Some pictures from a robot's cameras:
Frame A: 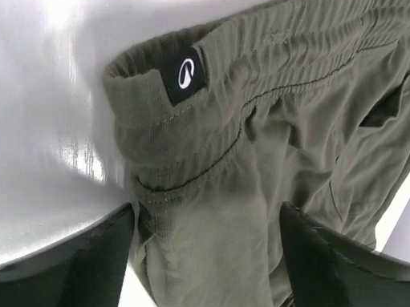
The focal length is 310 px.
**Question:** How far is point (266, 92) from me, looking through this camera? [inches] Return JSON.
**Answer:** {"estimate_in": 7.5}

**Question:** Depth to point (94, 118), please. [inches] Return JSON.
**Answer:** {"estimate_in": 5.0}

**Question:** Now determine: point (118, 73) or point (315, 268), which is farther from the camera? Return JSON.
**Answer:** {"estimate": "point (118, 73)"}

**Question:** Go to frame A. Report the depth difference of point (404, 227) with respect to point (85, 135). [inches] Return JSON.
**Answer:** {"estimate_in": 25.6}

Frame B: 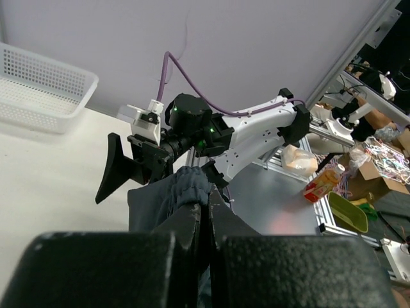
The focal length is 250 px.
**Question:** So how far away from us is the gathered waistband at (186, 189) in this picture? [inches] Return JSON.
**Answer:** {"estimate_in": 4.6}

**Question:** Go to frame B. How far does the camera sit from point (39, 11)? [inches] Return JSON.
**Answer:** {"estimate_in": 30.1}

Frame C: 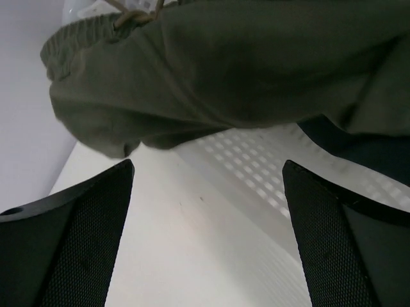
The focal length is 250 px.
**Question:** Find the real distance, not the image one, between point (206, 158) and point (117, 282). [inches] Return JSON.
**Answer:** {"estimate_in": 10.1}

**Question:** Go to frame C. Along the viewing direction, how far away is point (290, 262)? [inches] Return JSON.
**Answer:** {"estimate_in": 10.8}

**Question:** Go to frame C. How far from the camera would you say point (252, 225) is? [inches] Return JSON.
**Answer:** {"estimate_in": 11.7}

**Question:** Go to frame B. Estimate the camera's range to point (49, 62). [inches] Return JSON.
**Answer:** {"estimate_in": 33.1}

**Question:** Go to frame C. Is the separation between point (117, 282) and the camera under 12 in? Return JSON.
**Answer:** {"estimate": false}

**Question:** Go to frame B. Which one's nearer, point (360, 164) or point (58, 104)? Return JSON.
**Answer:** {"estimate": "point (58, 104)"}

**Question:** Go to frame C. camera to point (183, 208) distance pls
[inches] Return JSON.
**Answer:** {"estimate_in": 13.7}

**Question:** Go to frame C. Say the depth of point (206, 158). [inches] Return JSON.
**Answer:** {"estimate_in": 13.1}

